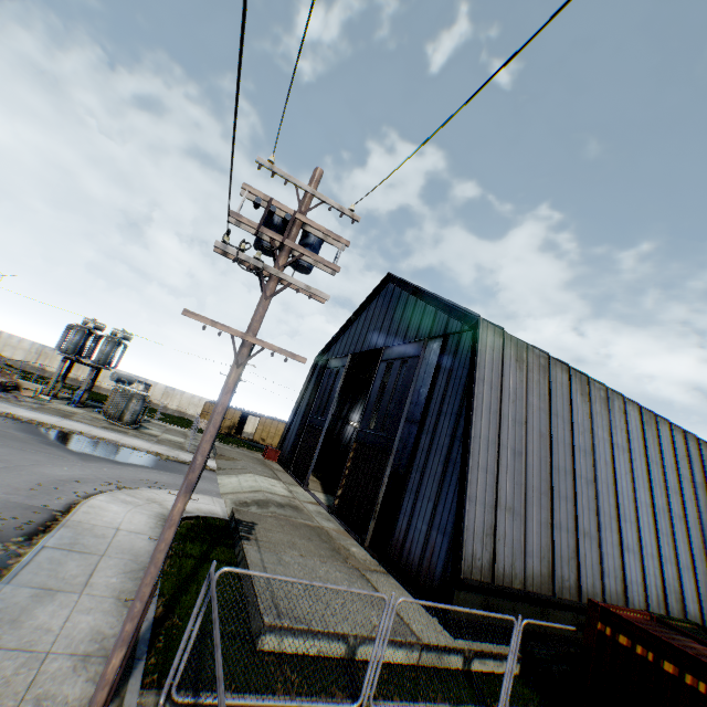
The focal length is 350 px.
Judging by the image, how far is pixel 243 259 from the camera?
6.60 m

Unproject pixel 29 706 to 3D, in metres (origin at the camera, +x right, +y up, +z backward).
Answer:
(-4.58, -4.98, -4.99)

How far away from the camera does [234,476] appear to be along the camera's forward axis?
2339 centimetres

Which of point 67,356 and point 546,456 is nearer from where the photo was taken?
point 546,456

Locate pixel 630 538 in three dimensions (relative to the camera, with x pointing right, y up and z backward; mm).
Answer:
(12091, -8085, -15445)

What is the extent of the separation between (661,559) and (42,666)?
21.8 m

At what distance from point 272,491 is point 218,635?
17832 mm

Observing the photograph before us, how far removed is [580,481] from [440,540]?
706cm

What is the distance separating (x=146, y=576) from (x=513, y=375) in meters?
14.0

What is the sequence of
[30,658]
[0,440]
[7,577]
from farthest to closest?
[0,440] > [7,577] > [30,658]

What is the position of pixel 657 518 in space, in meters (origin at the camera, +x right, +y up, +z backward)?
(14.50, -7.87, -16.84)

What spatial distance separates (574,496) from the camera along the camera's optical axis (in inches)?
570

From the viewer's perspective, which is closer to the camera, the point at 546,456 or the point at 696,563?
the point at 546,456

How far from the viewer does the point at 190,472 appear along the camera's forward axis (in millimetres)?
6016

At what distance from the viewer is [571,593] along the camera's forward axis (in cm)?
1295

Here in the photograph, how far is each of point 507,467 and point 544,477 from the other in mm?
2031

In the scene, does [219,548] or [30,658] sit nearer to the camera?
[30,658]

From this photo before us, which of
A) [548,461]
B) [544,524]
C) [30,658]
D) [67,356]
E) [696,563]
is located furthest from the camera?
[67,356]

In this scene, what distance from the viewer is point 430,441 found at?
15.3m

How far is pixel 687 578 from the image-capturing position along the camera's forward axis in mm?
16547

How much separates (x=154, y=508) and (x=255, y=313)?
1135 centimetres

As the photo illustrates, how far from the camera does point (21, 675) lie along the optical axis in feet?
17.7

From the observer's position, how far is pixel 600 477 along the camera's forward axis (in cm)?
1572
